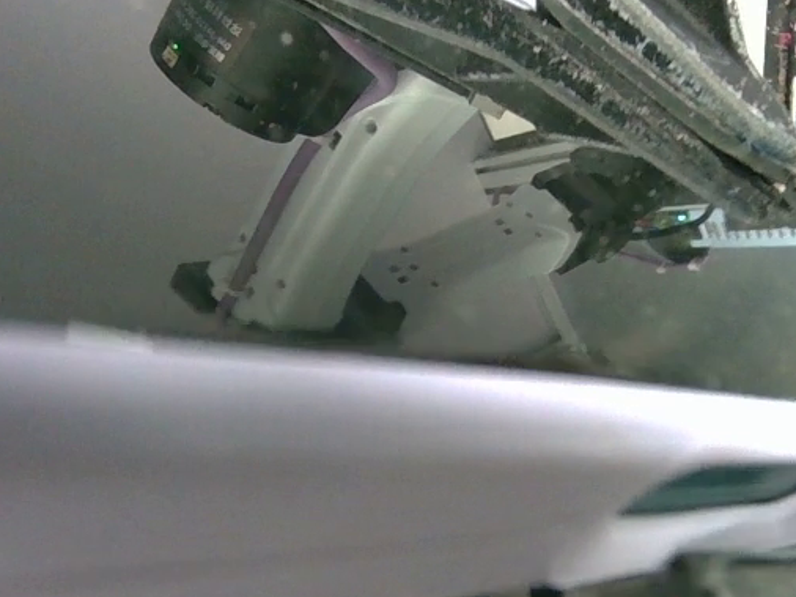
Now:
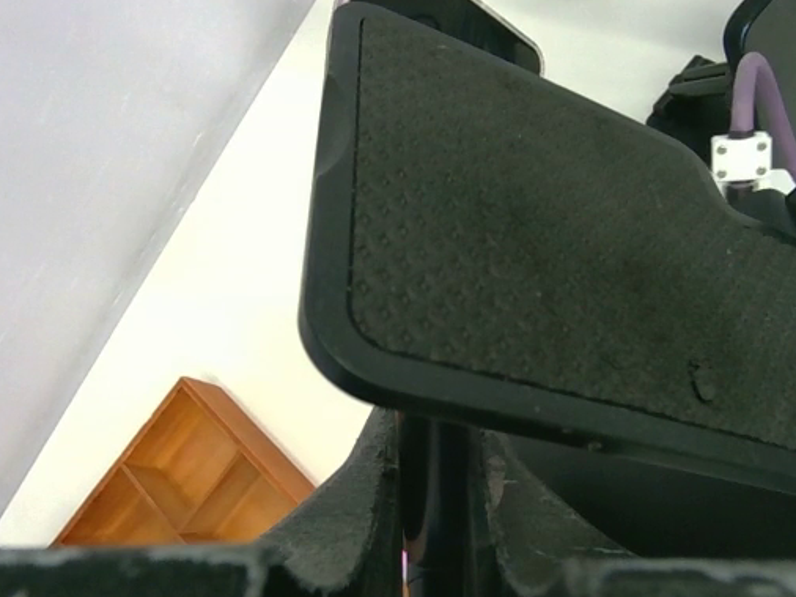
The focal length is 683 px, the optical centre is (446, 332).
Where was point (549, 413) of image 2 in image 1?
moved
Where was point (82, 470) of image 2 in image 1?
out of view
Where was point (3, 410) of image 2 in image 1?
out of view
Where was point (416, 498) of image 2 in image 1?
on the gripper
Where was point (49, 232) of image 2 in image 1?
out of view
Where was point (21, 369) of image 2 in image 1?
out of view
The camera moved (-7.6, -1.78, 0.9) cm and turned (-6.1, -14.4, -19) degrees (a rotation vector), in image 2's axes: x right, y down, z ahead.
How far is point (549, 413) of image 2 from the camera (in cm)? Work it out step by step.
Same point in image 1: it moved, so can't triangulate
Depth ~ 6.6 cm
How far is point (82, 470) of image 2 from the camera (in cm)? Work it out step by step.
Same point in image 1: out of view, so can't triangulate
Depth ~ 62.7 cm
